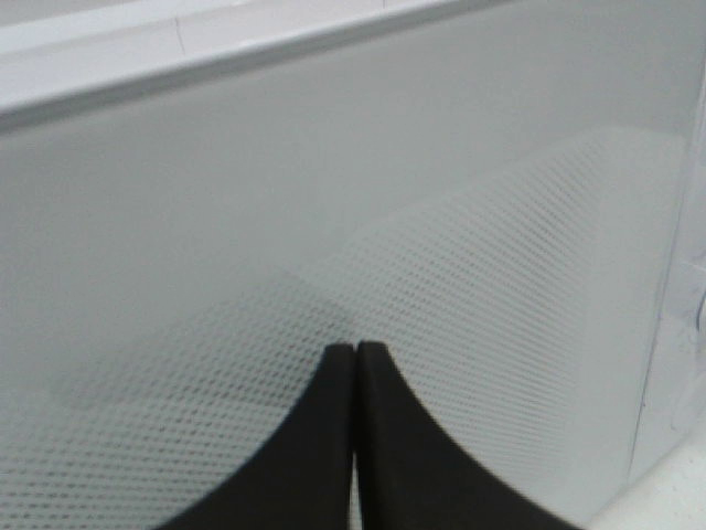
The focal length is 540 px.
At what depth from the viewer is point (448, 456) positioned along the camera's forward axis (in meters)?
0.075

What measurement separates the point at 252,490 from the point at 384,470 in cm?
1.7

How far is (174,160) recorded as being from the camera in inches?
4.21

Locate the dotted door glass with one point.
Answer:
(441, 276)

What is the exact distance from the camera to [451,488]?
2.64 inches

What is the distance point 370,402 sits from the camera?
91 mm

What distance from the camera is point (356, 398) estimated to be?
99mm

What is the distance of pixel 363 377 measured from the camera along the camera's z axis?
10.0 centimetres

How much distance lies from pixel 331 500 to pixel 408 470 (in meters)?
0.012

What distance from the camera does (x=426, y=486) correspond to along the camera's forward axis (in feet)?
0.221

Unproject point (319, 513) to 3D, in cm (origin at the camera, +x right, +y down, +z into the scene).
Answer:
(-0.4, 3.0, 6.1)

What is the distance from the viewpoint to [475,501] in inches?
2.51

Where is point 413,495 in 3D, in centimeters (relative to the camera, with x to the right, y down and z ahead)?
(0.7, 3.0, 6.5)

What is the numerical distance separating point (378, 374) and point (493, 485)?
0.035 m
